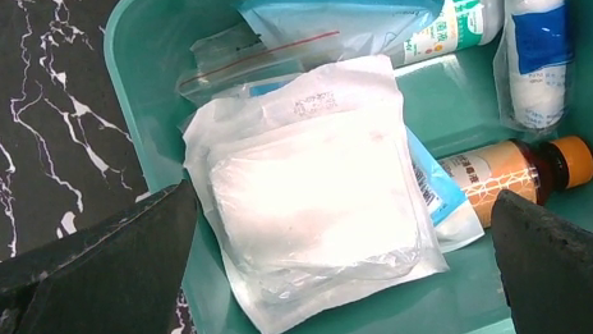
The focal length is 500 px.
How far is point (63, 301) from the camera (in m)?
0.082
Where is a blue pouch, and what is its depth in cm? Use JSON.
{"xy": [343, 21], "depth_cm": 21.5}
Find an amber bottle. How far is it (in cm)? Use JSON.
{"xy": [522, 174], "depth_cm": 26.6}
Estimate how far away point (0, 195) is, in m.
0.283
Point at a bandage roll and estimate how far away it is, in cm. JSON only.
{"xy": [537, 46], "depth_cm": 25.6}
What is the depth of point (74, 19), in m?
0.283
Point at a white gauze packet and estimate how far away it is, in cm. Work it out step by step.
Location: (317, 193)
Edge pixels: (278, 89), (359, 299)
Size in the image = √((359 - 278)² + (299 - 89)²) = 225 px
Physical size ≈ 10.0 cm
Distance from the camera = focal length × physical size / size in the image = 500 × 10.0 / 225 = 22.2 cm
